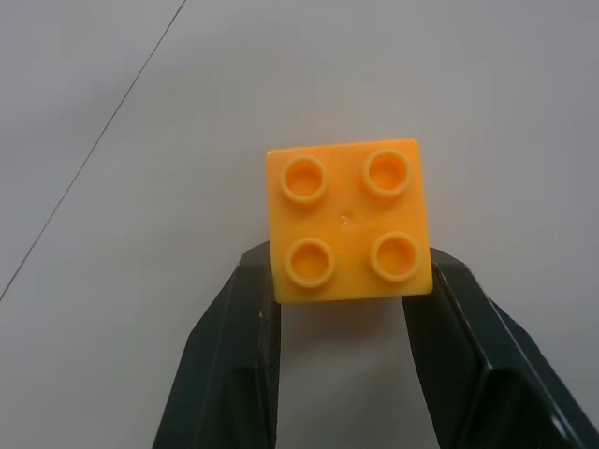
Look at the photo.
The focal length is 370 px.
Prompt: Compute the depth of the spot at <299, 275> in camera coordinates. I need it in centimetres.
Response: 7.6 cm.

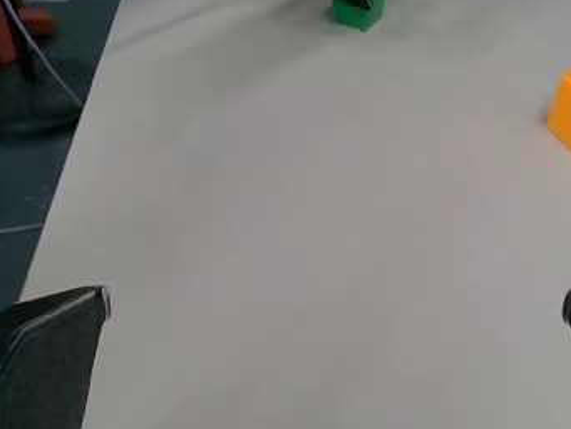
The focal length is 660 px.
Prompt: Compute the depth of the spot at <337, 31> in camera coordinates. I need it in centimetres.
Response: 51.3 cm.

